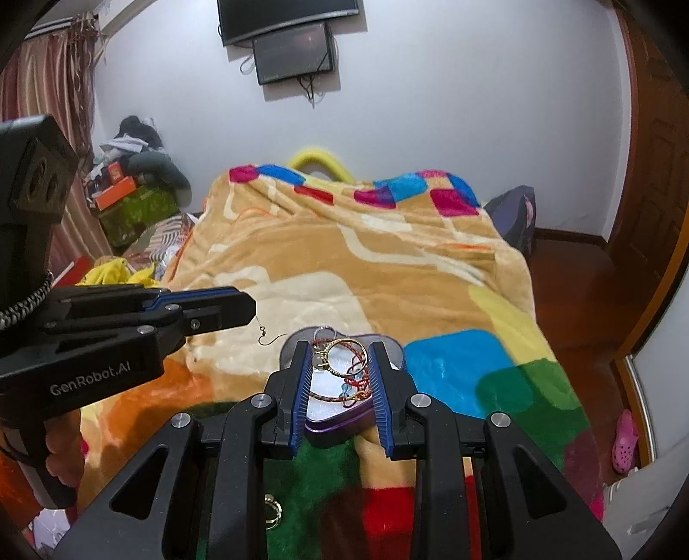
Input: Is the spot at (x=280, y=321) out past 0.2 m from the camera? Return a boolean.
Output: True
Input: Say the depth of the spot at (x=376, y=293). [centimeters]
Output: 30.5 cm.
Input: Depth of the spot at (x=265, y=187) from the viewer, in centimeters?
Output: 62.8 cm.
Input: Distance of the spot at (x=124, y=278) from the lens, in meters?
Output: 0.600 m.
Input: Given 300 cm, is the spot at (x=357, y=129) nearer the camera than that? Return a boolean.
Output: True
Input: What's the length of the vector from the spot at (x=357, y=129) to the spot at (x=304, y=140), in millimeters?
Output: 291 mm.
